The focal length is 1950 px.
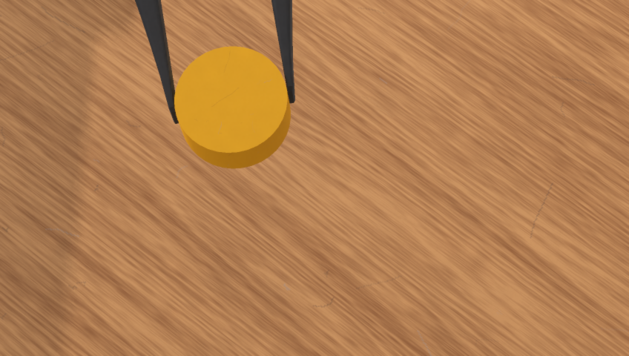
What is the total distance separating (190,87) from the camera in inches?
31.18

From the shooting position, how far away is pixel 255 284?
3.284 ft

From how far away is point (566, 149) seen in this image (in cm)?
103.0

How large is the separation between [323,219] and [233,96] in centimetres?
23.5

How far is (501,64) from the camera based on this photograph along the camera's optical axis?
1050 millimetres

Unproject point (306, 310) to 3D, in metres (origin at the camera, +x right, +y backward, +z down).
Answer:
(-0.004, -0.995, 0.068)

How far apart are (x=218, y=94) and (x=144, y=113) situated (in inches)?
10.05

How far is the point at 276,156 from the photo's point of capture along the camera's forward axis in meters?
1.030

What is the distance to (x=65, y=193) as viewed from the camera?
3.353 ft

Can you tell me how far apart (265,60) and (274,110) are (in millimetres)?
22

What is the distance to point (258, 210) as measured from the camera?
3.338 ft

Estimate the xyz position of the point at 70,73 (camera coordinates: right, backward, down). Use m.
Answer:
(-0.132, -1.050, -0.056)

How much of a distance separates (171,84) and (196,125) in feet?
0.076

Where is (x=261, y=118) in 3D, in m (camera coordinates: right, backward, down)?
(-0.021, -0.786, -0.024)

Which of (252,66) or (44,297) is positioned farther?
(44,297)

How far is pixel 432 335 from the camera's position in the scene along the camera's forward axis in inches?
38.94

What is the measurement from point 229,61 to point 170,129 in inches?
9.70

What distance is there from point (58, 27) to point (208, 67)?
0.939 feet

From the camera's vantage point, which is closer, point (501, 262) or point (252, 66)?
point (252, 66)

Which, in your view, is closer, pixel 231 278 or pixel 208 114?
pixel 208 114

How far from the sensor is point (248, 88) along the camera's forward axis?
0.790 metres
